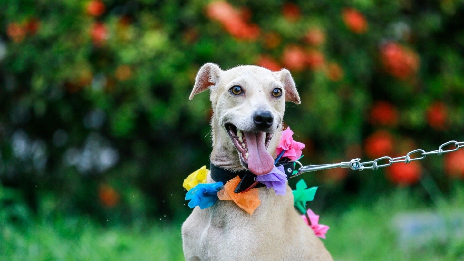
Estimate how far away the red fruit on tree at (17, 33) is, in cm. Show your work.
Edge pixels: (6, 32), (26, 32)
Actual span ≈ 25.1 cm
Apparent span = 26 - 6 = 20 px
Focal length ≈ 480 px
Depth = focal length · actual span / apparent span = 480 · 25.1 / 20 = 602.4 cm
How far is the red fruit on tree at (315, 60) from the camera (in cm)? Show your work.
Edge pixels: (314, 49), (314, 69)
Actual span ≈ 27.9 cm
Apparent span = 69 - 49 = 20 px
Depth = focal length · actual span / apparent span = 480 · 27.9 / 20 = 669.6 cm
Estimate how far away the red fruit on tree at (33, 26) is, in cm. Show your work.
Edge pixels: (31, 18), (31, 35)
Actual span ≈ 20.8 cm
Apparent span = 35 - 18 = 17 px
Depth = focal length · actual span / apparent span = 480 · 20.8 / 17 = 587.3 cm
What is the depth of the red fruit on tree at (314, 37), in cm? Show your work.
Edge pixels: (304, 37), (325, 37)
Actual span ≈ 27.9 cm
Apparent span = 325 - 304 = 21 px
Depth = focal length · actual span / apparent span = 480 · 27.9 / 21 = 637.7 cm
